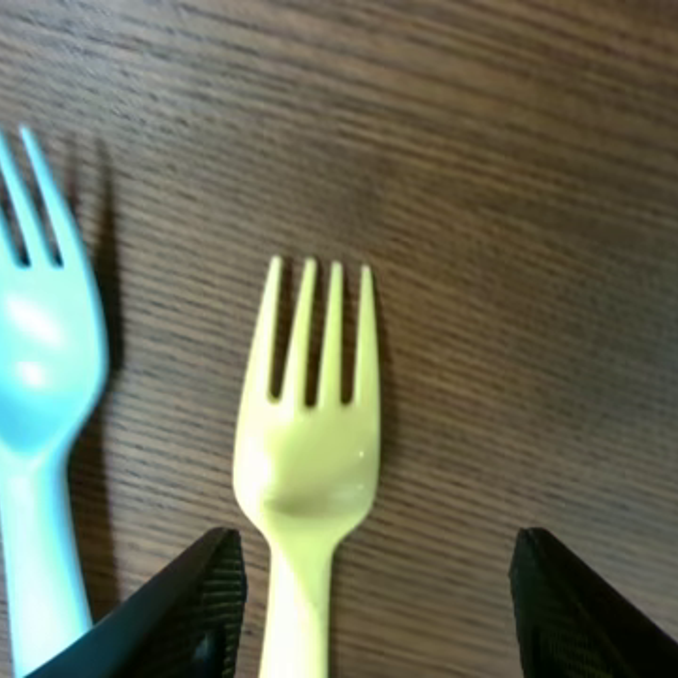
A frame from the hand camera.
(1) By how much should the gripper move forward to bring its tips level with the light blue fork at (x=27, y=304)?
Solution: 26 mm
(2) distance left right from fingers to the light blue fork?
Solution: Left by 61 mm
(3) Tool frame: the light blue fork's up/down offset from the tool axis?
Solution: Up by 32 mm
